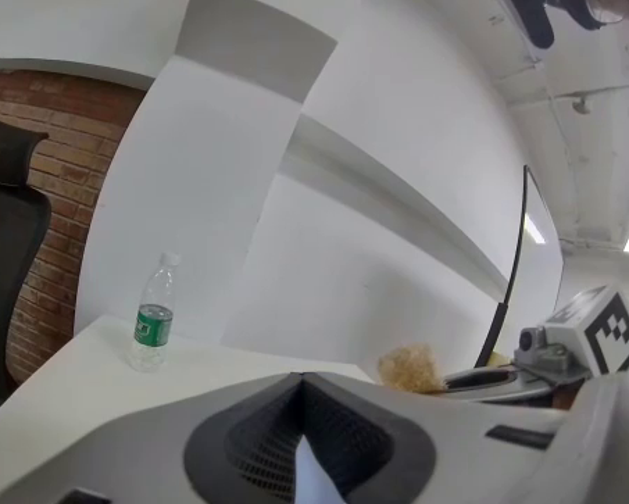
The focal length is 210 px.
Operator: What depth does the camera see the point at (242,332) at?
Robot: 27.2 inches
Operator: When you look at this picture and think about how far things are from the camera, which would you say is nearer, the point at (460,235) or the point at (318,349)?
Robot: The point at (318,349)
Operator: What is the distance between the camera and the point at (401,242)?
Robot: 39.9 inches
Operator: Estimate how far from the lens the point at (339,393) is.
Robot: 3.3 inches
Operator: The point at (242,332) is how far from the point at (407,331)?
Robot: 35.8 inches
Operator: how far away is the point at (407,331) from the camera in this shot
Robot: 43.4 inches
